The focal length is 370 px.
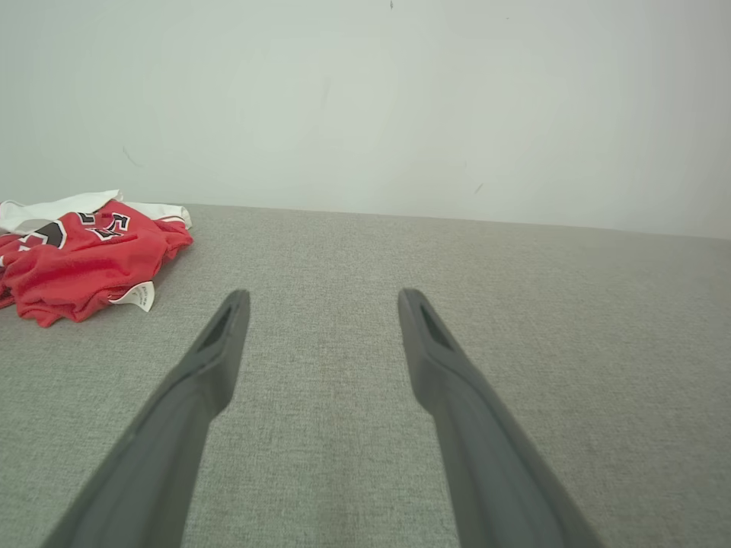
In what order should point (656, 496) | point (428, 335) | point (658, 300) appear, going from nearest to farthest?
1. point (428, 335)
2. point (656, 496)
3. point (658, 300)

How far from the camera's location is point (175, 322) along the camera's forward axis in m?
0.25

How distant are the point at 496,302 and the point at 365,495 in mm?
194

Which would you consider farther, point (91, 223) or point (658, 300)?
point (658, 300)

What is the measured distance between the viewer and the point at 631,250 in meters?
0.46

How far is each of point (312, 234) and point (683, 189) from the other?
27.43 inches

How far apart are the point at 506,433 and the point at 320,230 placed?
35.9 cm

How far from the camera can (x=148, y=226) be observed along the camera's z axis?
1.060ft

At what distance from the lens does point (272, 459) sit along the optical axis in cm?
18.3

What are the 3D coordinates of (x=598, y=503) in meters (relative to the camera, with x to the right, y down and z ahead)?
(0.118, 0.117, 0.190)

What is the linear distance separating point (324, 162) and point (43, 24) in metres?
0.46

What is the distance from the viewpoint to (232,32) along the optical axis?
0.51 m

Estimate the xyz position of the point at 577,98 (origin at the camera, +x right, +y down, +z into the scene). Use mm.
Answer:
(327, -272, 609)

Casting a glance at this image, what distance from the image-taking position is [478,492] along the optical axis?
62mm

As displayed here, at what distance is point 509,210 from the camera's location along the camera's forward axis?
687 mm

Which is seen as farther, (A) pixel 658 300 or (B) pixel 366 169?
(B) pixel 366 169

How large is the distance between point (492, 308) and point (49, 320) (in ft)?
1.10

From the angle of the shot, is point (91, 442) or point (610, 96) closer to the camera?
point (91, 442)

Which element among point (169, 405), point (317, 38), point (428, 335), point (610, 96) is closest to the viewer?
point (169, 405)

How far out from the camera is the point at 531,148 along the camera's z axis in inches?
25.13

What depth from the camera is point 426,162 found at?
63.0 cm

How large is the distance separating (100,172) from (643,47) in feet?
2.87

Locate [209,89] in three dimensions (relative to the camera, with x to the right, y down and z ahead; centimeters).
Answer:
(-23.6, -28.2, 54.0)
